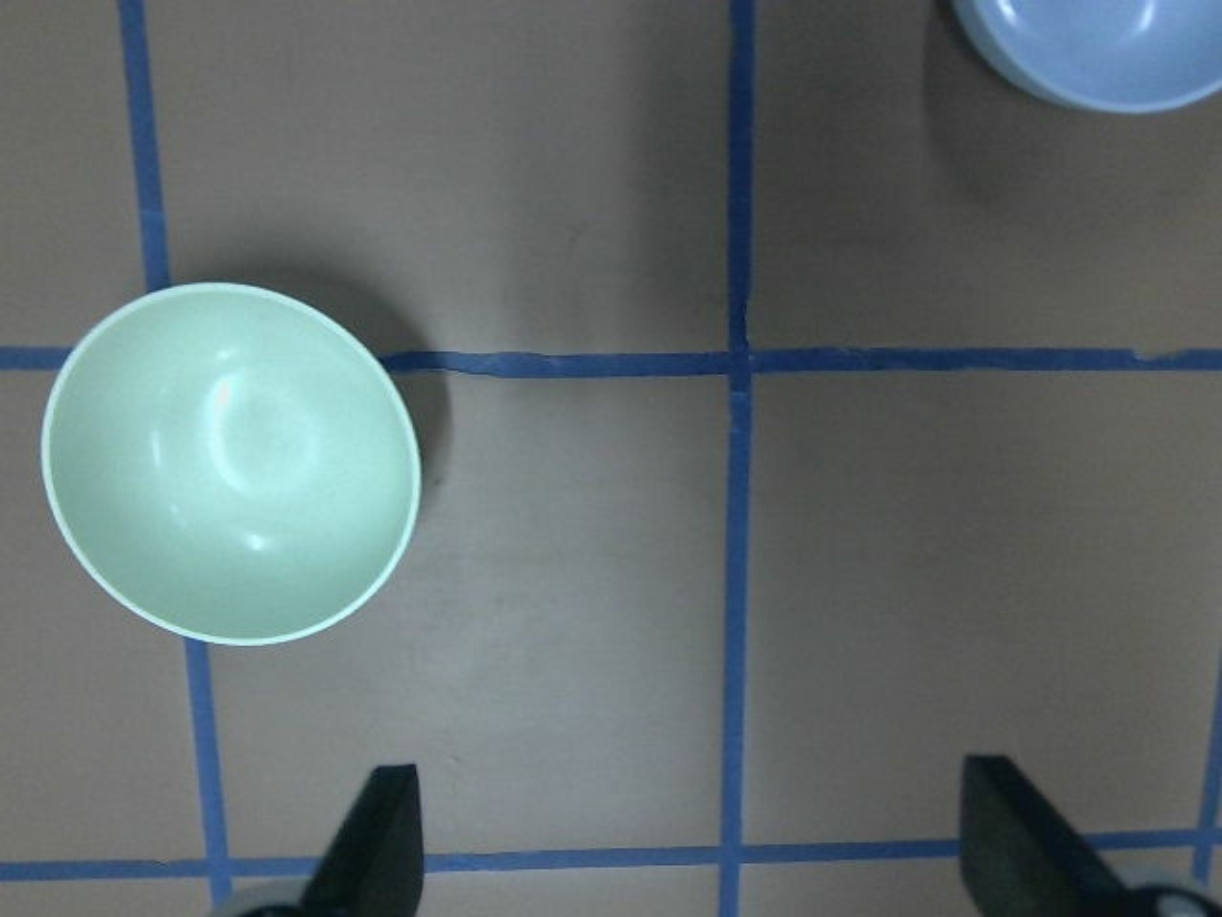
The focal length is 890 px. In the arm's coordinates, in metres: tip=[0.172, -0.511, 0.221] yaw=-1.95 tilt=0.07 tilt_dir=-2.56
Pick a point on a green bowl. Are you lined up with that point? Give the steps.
Green bowl: at (231, 457)
Going straight down, the gripper lands at: (617, 510)
Offset right in the image ≈ -0.162 m
Offset up in the image ≈ 0.030 m
Image right, in the arm's axes = (cos(yaw), sin(yaw)) = (cos(-1.95), sin(-1.95)) = (-0.370, -0.929)
Image up, in the arm's axes = (-sin(yaw), cos(yaw)) = (0.929, -0.370)
Move = offset right × image right + offset up × image up = -0.162 × (-0.370, -0.929) + 0.030 × (0.929, -0.370) = (0.088, 0.139) m
Target = tip + move = (0.172, -0.511) + (0.088, 0.139) = (0.260, -0.372) m
Length of the move = √(0.088² + 0.139²) = 0.165 m
Lined up (within 0.02 m)? 0.165 ≥ 0.02, so no
